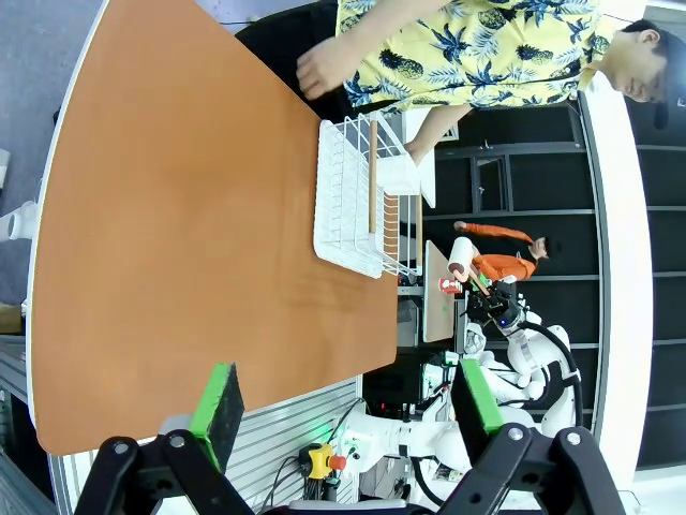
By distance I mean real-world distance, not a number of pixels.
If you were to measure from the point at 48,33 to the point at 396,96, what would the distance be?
4.333 ft

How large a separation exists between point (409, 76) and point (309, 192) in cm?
36.1

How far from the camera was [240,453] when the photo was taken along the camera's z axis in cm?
66.7

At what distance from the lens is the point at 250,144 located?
0.59 meters

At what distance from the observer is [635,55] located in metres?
0.61

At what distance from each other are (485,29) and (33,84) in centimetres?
143.7

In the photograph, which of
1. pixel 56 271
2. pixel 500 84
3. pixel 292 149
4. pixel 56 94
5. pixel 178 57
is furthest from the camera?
pixel 56 94

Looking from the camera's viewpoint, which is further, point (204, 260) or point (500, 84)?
point (500, 84)

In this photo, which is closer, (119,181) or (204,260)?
(119,181)

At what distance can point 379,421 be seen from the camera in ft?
3.62

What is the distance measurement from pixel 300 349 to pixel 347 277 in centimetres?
25.7

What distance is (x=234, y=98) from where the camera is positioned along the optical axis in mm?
553

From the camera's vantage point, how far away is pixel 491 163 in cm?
349.2

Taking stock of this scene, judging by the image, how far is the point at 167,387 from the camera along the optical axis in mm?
423

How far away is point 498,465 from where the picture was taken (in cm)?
10.2

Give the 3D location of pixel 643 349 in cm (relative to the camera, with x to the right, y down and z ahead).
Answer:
(265.3, 75.7, 263.8)

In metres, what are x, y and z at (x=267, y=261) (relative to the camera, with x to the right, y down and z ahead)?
(-0.123, -0.003, 0.625)

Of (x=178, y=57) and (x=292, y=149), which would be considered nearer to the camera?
(x=178, y=57)

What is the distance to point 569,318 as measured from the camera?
10.036 ft

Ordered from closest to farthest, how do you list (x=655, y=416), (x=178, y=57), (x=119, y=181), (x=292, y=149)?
(x=119, y=181)
(x=178, y=57)
(x=292, y=149)
(x=655, y=416)

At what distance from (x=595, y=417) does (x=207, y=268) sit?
3.64 metres

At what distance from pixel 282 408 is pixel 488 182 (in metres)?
3.27

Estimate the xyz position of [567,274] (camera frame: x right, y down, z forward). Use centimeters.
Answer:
(202.4, 9.8, 310.2)
